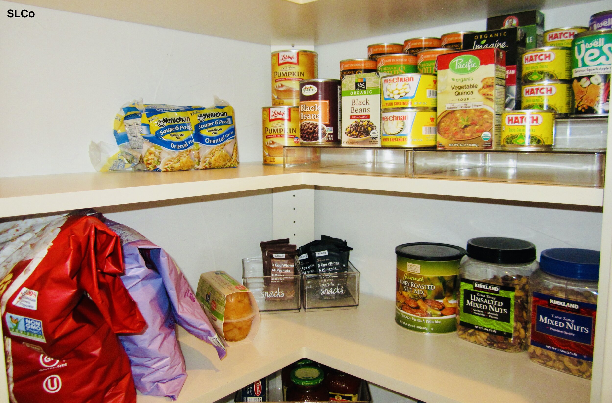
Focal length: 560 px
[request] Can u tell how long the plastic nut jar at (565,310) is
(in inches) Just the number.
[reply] 6.9
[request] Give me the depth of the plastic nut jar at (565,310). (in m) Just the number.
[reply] 0.780
